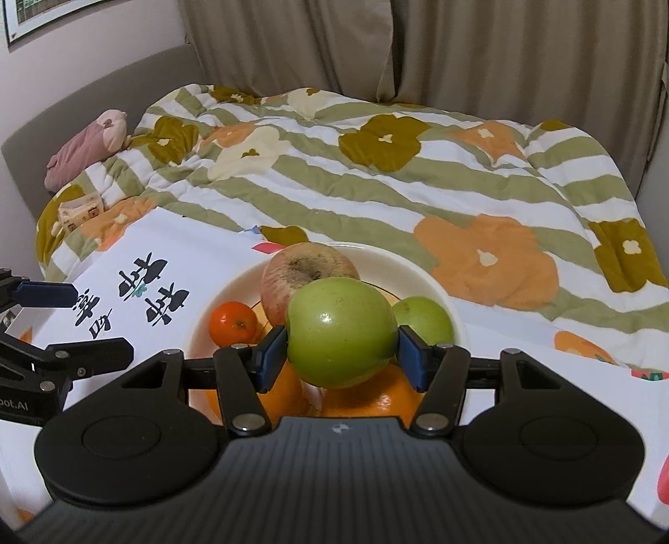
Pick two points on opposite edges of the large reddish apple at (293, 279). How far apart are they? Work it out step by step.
Physical size ~ 6.4 cm
Opposite edges: (260, 299), (340, 252)
Size in pixels = sqrt((340 - 260)**2 + (299 - 252)**2) = 93 px
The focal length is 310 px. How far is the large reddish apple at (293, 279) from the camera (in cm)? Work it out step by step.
Depth = focal length * physical size / size in pixels = 310 * 6.4 / 93 = 21.3 cm
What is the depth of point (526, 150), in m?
0.811
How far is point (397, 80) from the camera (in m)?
1.005
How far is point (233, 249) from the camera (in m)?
0.334
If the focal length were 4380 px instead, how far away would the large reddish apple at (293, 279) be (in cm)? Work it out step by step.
Depth = focal length * physical size / size in pixels = 4380 * 6.4 / 93 = 301.4 cm
